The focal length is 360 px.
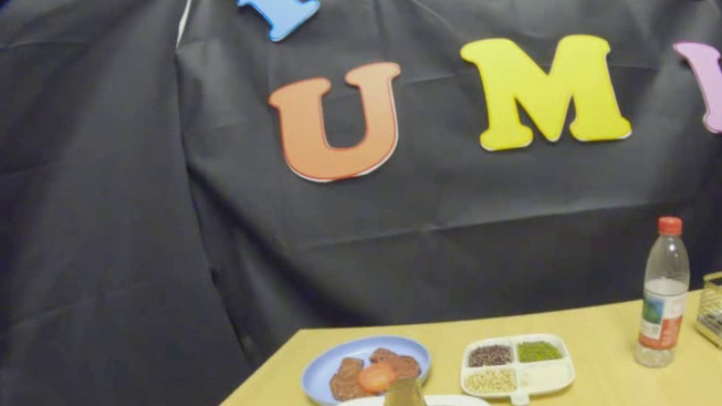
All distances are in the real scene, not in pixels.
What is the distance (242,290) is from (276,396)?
1.490 feet

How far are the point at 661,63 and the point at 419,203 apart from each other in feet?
2.54

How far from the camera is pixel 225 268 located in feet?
2.89

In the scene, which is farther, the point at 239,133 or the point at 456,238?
the point at 239,133

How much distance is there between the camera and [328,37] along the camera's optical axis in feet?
2.73

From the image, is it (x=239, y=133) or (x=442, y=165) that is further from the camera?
(x=239, y=133)

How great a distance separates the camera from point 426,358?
488mm

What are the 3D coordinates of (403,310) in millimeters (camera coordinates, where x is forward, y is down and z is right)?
(784, 282, 94)

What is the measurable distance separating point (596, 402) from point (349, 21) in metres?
1.03

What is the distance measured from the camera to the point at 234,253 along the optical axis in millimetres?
893

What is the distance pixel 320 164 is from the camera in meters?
0.83

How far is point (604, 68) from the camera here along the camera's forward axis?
0.65 meters

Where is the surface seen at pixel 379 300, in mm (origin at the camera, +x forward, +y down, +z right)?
(797, 257, 41)

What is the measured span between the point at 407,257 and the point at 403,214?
0.11 m

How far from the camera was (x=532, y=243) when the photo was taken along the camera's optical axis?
70.6 centimetres

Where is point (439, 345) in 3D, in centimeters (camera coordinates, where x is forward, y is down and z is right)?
(55.7, 28.0, 13.1)

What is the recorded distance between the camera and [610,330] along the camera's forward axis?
0.44 m

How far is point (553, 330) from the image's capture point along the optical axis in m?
0.50

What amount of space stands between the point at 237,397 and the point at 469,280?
558 millimetres

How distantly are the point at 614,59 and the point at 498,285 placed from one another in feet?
2.35

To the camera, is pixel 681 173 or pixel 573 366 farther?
pixel 681 173
